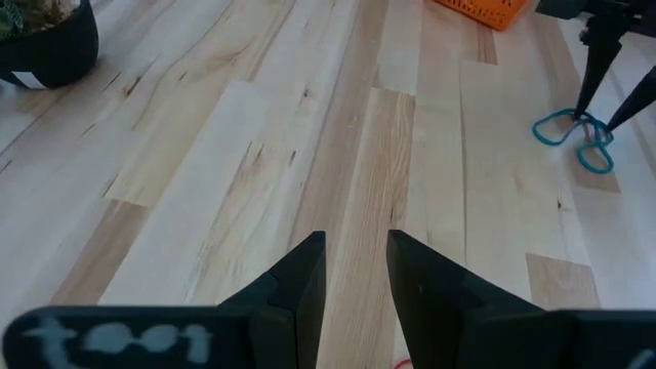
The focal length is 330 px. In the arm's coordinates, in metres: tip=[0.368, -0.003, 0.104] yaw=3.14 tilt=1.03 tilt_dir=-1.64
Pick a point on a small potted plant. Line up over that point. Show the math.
Small potted plant: pixel (48, 30)
Where the gripper would land: (330, 335)
Offset right in the image ≈ -0.217 m
Offset up in the image ≈ 0.194 m
Image right, in the arm's axes = (cos(yaw), sin(yaw)) = (cos(3.14), sin(3.14)) = (-1.000, 0.002)
Image up, in the arm's axes = (-sin(yaw), cos(yaw)) = (-0.002, -1.000)
Move = offset right × image right + offset up × image up = -0.217 × (-1.000, 0.002) + 0.194 × (-0.002, -1.000) = (0.217, -0.194) m
Target = tip + move = (0.368, -0.003) + (0.217, -0.194) = (0.585, -0.197) m
Distance to move = √(0.217² + (-0.194)²) = 0.291 m
Lined up before the move (within 0.02 m)? 0.291 ≥ 0.02, so no
